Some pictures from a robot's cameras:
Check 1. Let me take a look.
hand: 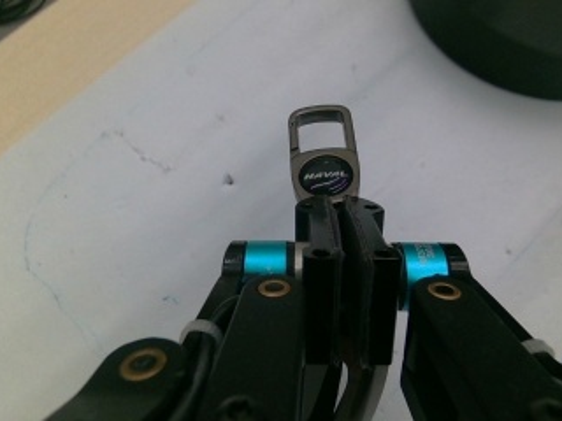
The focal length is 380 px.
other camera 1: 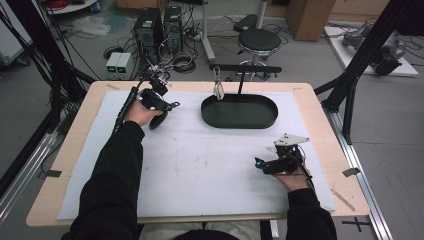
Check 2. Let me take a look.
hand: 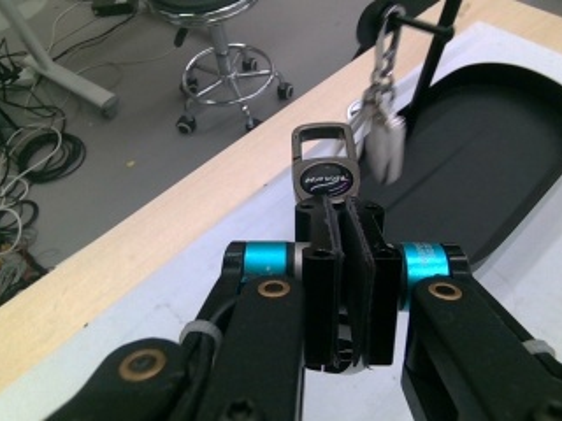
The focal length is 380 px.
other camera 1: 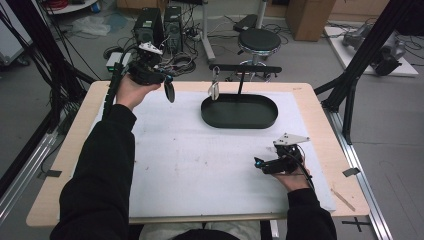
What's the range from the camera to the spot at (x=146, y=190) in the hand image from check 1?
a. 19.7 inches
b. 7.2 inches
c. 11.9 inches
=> b
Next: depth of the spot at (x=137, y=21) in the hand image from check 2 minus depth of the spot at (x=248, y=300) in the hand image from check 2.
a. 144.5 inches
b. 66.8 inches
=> b
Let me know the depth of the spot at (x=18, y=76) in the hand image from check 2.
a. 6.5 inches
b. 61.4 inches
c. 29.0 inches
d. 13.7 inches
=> b
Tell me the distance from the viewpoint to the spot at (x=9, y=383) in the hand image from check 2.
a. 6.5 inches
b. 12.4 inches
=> b
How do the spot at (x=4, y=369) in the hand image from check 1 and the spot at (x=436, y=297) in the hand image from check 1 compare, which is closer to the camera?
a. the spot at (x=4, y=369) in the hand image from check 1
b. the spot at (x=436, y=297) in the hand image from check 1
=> b
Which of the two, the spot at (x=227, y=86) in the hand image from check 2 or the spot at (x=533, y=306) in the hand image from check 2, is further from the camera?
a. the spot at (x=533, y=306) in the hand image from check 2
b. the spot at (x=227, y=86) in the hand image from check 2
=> b
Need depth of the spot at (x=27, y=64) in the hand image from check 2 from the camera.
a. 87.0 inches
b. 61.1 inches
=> b
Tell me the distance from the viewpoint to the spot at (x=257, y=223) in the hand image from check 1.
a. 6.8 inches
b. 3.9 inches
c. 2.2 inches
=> a
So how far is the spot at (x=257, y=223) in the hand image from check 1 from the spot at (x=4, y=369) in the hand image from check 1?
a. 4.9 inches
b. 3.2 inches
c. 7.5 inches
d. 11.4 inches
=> a
